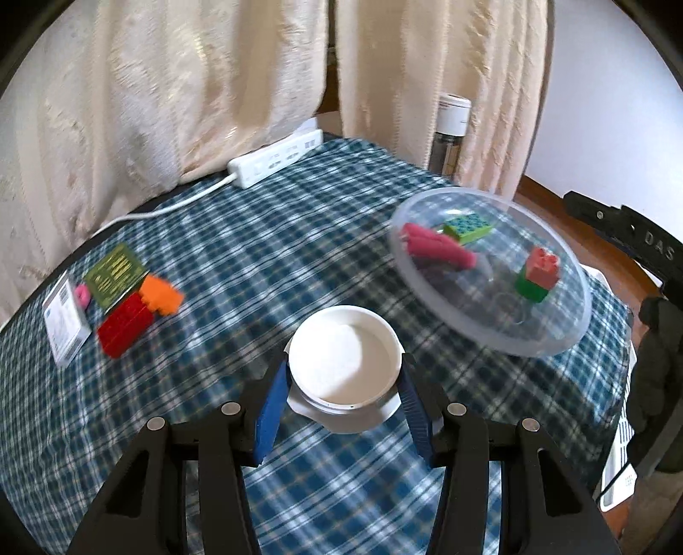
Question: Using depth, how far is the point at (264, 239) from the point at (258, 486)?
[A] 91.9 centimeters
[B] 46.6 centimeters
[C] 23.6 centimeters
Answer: C

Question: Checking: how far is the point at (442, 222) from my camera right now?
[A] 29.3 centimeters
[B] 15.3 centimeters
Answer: A

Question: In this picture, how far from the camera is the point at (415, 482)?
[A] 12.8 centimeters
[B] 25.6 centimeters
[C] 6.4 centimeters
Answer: A

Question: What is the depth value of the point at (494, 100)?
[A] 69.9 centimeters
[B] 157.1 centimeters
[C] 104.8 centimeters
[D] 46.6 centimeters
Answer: A

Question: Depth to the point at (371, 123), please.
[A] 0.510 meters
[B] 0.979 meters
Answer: A

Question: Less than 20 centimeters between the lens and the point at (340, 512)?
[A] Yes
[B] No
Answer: A

